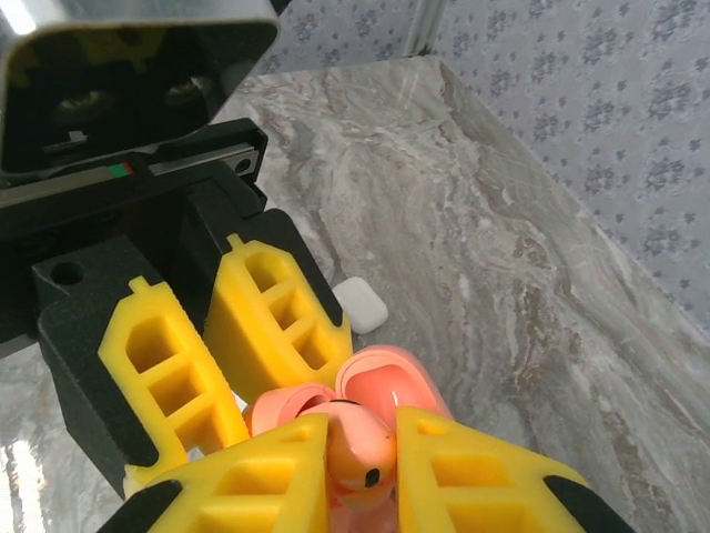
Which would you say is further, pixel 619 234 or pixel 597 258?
pixel 619 234

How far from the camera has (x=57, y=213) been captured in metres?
0.095

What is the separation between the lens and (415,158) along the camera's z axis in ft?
2.009

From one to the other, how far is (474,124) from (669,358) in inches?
16.54

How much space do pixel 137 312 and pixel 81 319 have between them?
1.0 cm

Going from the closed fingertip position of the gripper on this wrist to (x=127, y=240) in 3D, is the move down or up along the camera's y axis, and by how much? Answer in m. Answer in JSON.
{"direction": "up", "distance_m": 0.042}

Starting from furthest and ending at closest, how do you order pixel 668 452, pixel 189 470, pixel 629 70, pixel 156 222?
pixel 629 70 > pixel 668 452 > pixel 156 222 > pixel 189 470

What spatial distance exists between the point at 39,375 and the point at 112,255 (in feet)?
1.148

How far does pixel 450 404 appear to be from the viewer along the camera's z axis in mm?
416

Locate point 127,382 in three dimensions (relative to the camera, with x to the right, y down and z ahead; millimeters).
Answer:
(-45, 23, 84)

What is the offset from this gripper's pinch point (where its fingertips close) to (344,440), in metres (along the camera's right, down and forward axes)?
(-0.003, -0.002, -0.011)

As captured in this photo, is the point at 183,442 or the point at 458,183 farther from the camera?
the point at 458,183

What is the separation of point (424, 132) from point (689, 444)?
49.8cm

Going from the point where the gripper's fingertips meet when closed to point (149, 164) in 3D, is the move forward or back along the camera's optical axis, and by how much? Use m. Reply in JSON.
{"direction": "forward", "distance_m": 0.024}

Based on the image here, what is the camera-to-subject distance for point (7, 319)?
0.100m

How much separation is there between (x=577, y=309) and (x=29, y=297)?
0.535 metres

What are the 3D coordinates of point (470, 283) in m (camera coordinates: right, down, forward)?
(0.132, 0.021, 0.504)

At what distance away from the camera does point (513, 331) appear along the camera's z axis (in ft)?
1.566

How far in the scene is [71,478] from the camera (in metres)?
0.324

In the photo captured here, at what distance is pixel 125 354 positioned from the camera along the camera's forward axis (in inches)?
3.42

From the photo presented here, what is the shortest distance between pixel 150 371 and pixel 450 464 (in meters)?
0.061

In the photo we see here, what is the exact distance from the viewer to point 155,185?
0.112 meters

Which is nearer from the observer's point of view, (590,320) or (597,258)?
(590,320)

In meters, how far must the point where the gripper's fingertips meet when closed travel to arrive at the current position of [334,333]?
0.027

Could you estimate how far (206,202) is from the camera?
118 mm

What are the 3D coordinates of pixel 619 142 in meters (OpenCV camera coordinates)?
(0.348, -0.163, 0.570)

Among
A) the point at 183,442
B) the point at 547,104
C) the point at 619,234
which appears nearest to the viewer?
the point at 183,442
